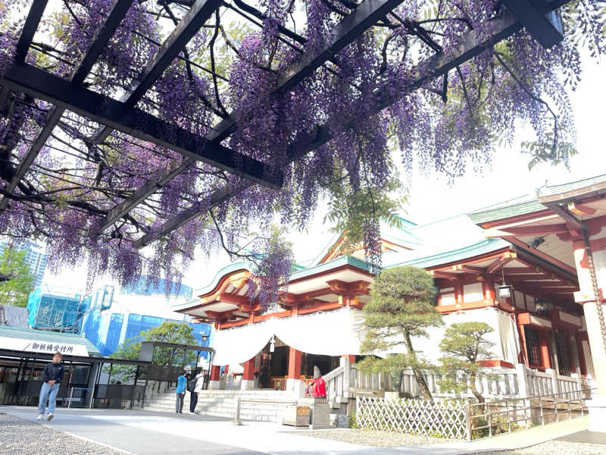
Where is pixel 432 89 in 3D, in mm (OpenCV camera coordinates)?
(858, -913, 2781)

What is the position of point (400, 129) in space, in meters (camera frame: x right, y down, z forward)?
(0.74, -0.75, 3.19)

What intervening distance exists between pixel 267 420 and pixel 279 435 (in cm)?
381

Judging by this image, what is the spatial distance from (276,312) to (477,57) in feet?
44.6

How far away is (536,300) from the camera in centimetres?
1205

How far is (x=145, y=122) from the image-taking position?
2.76m

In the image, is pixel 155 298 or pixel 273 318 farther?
pixel 155 298

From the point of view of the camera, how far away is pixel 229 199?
3.94 metres

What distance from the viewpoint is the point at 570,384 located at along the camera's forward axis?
1212cm

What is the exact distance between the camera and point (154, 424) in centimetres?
799

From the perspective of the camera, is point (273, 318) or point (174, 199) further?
point (273, 318)

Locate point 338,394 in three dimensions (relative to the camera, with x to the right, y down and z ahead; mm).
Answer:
(834, 3956, 9914)

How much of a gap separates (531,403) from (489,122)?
8515 millimetres

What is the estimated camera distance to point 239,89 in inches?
108

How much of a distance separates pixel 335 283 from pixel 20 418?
8086 mm

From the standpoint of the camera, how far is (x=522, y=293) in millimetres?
12195

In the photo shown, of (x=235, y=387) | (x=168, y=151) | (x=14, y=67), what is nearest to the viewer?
(x=14, y=67)

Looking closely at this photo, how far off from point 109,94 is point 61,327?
131 ft

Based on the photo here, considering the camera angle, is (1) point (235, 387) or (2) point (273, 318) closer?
(2) point (273, 318)

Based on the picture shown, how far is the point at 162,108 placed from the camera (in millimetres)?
2885

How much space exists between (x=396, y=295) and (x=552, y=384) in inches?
216

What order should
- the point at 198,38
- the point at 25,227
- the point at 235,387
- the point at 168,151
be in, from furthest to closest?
the point at 235,387 → the point at 25,227 → the point at 168,151 → the point at 198,38

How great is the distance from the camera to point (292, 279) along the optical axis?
1310cm
